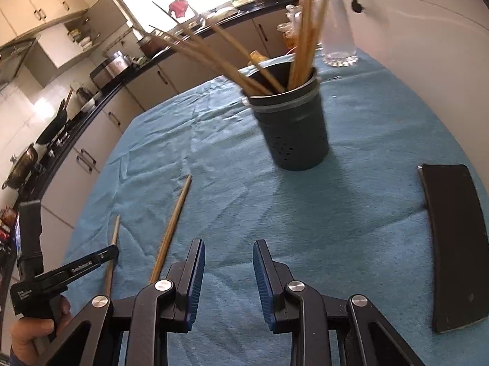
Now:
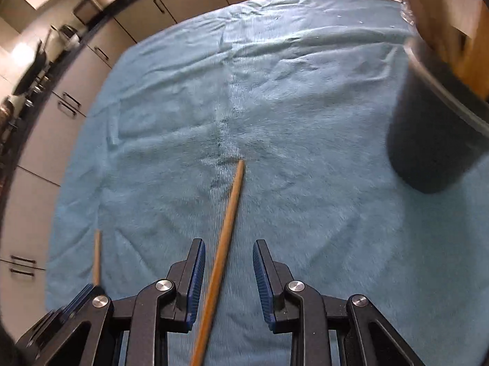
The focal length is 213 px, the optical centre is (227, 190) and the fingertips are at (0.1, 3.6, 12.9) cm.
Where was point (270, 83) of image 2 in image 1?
[214, 134]
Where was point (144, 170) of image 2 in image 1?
[141, 190]
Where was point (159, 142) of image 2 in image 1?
[151, 173]
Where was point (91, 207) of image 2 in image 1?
[104, 216]
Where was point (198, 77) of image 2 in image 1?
[177, 136]
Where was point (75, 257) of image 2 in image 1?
[89, 248]
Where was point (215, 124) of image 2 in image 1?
[180, 160]
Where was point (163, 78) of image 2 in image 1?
[157, 138]
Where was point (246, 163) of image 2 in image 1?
[192, 177]
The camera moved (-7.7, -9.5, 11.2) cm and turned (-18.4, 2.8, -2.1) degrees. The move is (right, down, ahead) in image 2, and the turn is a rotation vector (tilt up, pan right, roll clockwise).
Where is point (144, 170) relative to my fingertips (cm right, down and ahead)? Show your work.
Match in image 1: (141, 190)
Lens distortion: small
Without the rotation = (141, 190) rotated by (18.4, -2.8, 2.1) degrees = (125, 115)
Shift in y = 115 − 170 = -55 px
Pixels from centre = 115 − 190 = -75 px
Depth = (focal length × move down − pixels from centre × move ahead) / shift = (213 × (-9.5) − (-75) × 11.2) / (-55) = (-2023.5 − (-840)) / (-55) = -1183.5 / (-55) = 21.5 cm
Right of the camera ≈ -8.8 cm
Down from the camera ≈ -2.1 cm
From the fingertips = (right, down, depth) − fingertips = (-8.8, -2.1, 21.5) − (0.1, 3.6, 12.9) = (-8.9, -5.7, 8.6) cm
Between the fingers? no
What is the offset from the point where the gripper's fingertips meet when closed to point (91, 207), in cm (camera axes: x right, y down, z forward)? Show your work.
Match in image 1: (104, 216)
Lens distortion: large, but it has little effect on this depth
Without the rotation = (104, 216) rotated by (18.4, -2.8, 2.1) degrees = (88, 142)
Shift in y = 142 − 207 = -65 px
Pixels from centre = 142 − 190 = -48 px
Depth = (focal length × move down − pixels from centre × move ahead) / shift = (213 × (-9.5) − (-48) × 11.2) / (-65) = (-2023.5 − (-537.6)) / (-65) = -1485.9 / (-65) = 22.9 cm
Right of the camera ≈ -17.1 cm
Down from the camera ≈ 2.1 cm
From the fingertips = (right, down, depth) − fingertips = (-17.1, 2.1, 22.9) − (0.1, 3.6, 12.9) = (-17.2, -1.5, 10.0) cm
Between the fingers? no
